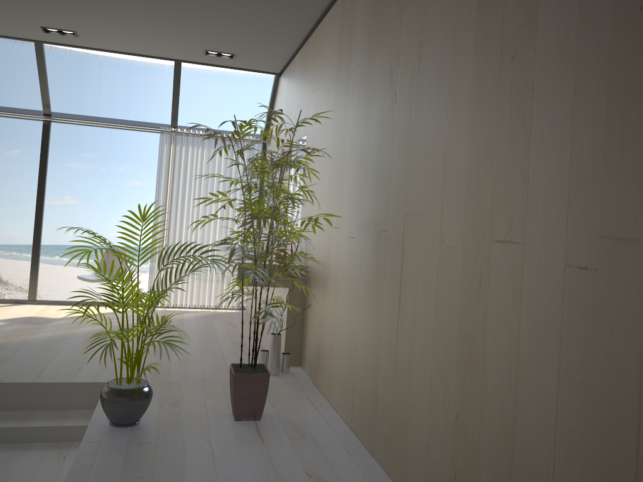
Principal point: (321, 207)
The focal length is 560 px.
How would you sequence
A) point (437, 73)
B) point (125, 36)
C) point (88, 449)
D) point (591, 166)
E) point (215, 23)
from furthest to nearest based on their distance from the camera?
1. point (125, 36)
2. point (215, 23)
3. point (88, 449)
4. point (437, 73)
5. point (591, 166)

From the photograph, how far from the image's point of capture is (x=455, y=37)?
217 centimetres

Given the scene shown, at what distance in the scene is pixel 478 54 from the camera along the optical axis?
6.53 ft

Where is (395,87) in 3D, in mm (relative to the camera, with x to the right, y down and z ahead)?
(369, -595, 2754)

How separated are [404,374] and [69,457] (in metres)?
1.95

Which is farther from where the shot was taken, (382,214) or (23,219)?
(23,219)

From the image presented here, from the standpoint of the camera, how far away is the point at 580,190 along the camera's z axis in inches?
56.4

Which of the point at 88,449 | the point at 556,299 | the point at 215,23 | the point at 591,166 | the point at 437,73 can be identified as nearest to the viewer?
the point at 591,166

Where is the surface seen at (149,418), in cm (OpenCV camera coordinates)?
(-92, 113, 298)

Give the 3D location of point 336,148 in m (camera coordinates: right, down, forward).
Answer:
(0.10, -0.40, 3.72)

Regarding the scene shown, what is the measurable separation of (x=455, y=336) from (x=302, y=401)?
171 centimetres

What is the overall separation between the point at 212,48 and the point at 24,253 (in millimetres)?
12273

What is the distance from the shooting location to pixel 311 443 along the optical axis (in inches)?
110

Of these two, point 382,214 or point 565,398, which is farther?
point 382,214

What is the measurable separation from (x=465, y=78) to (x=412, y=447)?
1484mm

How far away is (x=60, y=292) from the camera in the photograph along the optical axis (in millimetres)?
15537

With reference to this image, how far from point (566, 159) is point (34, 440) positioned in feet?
10.5

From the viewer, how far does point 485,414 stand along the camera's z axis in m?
1.78

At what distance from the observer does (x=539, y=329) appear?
1548mm

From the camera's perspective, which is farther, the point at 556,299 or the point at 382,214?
the point at 382,214

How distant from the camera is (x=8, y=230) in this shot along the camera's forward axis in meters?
14.9

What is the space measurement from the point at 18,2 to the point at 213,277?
3435 millimetres

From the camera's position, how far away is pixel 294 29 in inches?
188
